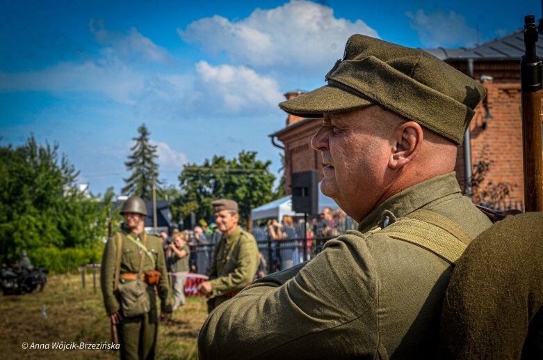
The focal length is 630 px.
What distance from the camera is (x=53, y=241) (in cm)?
3541

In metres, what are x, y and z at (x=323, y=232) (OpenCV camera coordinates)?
(1.15, 1.15, 13.73)

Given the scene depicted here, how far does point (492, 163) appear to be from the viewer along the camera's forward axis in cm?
1567

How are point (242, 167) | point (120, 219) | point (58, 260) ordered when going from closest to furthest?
point (58, 260) → point (120, 219) → point (242, 167)

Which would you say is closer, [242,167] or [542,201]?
[542,201]

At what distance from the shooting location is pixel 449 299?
1354 mm

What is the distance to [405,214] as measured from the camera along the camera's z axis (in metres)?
1.68

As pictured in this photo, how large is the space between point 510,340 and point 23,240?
3430 cm

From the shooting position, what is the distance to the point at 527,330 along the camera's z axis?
1335 mm

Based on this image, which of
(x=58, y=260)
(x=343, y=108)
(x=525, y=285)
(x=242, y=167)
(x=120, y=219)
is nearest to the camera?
(x=525, y=285)

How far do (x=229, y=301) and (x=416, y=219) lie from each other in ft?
1.73

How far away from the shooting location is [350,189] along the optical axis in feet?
5.76

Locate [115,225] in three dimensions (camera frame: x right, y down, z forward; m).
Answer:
(-8.15, 2.40, 32.72)

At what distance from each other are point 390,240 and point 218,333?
47 centimetres

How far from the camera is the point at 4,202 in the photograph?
113 feet

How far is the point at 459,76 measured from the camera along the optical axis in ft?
5.88

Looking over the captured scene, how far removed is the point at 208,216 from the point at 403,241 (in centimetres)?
6662

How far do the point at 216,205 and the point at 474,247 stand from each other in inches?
286

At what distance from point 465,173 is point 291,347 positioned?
48.7 feet

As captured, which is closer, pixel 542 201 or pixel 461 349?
pixel 461 349

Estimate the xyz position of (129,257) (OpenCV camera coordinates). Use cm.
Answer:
(-186, 101, 821)

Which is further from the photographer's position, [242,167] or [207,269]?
[242,167]

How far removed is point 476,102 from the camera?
181 centimetres
